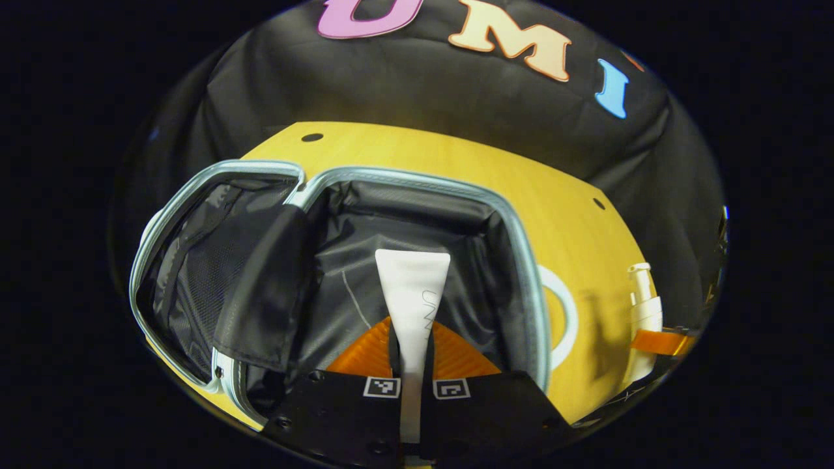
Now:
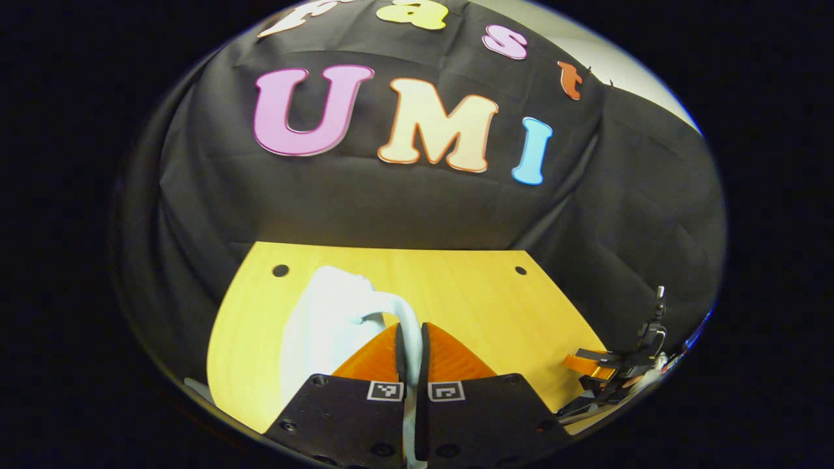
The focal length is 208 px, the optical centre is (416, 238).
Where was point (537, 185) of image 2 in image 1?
[621, 119]
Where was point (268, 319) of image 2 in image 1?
hidden
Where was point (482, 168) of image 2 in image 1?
[564, 78]
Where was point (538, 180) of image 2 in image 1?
[622, 114]
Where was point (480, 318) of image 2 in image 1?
[557, 232]
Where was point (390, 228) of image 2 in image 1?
[456, 114]
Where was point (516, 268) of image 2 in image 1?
[594, 200]
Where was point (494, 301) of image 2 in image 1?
[572, 220]
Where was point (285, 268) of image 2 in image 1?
[319, 136]
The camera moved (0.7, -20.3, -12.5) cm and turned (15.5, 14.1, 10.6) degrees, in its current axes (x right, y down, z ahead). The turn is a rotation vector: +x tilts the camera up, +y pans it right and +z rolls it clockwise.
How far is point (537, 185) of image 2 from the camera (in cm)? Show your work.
Match in image 1: (621, 119)
Lens distortion: too large to triangulate
Depth by eye ≈ 71.0 cm
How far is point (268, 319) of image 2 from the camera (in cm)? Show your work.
Match in image 1: hidden, so can't triangulate
Depth by eye ≈ 36.3 cm
